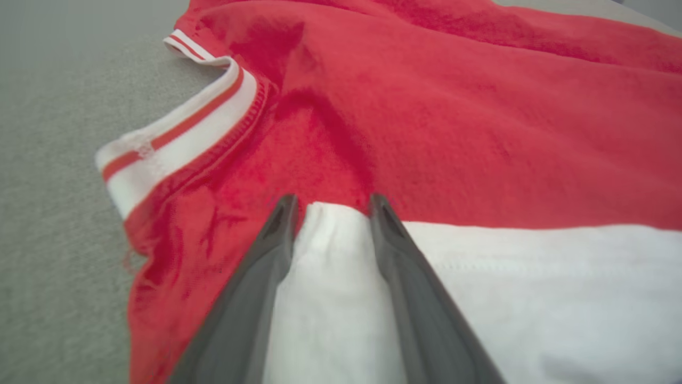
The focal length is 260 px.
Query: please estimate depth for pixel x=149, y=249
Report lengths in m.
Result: About 0.084 metres from the camera.
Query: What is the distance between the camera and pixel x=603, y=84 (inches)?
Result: 5.0 inches.
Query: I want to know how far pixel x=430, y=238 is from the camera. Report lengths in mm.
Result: It's 94 millimetres away.
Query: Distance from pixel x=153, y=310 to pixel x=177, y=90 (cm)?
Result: Roughly 11.3 centimetres in a straight line.
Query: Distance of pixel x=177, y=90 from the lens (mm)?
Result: Estimated at 139 millimetres.
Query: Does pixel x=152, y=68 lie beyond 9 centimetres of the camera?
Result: yes
